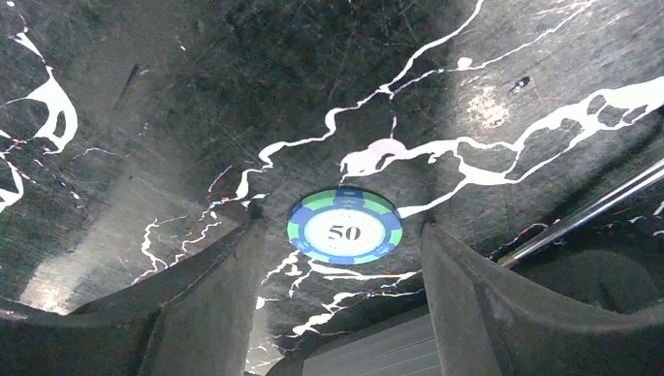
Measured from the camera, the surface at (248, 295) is 5.0 inches away.
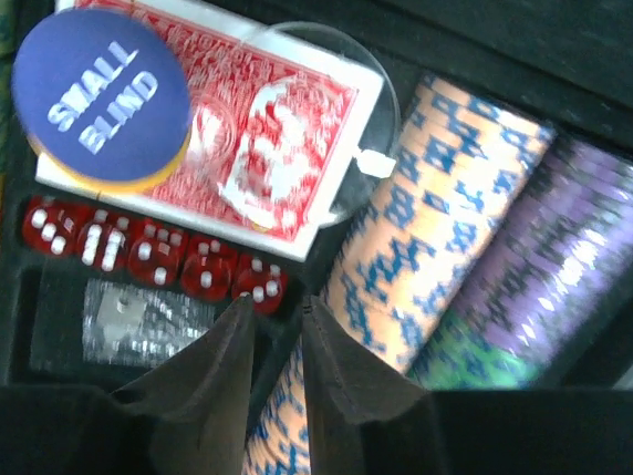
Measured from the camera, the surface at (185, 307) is 7.4 inches away.
